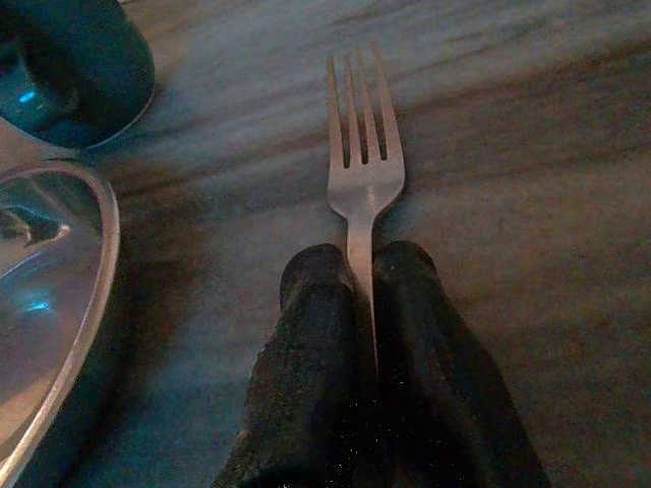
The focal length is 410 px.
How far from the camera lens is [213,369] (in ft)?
0.345

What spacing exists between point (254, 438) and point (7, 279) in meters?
0.138

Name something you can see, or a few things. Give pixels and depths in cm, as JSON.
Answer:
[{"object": "fork", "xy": [364, 173], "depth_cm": 12.4}]

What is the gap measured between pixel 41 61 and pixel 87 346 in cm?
11.1

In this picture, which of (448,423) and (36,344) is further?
(36,344)

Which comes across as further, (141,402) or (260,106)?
(260,106)

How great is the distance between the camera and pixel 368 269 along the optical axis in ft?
0.337

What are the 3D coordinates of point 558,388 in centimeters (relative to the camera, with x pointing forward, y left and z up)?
(8.0, -4.6, -2.9)

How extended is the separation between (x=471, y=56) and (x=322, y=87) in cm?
5.3

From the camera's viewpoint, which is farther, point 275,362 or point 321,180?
point 321,180

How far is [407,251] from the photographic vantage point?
98 mm

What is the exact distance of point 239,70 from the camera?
0.602 ft

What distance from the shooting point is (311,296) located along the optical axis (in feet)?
0.247

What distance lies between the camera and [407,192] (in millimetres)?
118

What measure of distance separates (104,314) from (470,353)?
0.265 feet

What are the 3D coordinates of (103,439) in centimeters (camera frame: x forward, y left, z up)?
(10.5, 5.7, -5.1)

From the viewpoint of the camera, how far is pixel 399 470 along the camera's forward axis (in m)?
0.073

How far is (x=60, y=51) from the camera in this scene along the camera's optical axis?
0.149 m
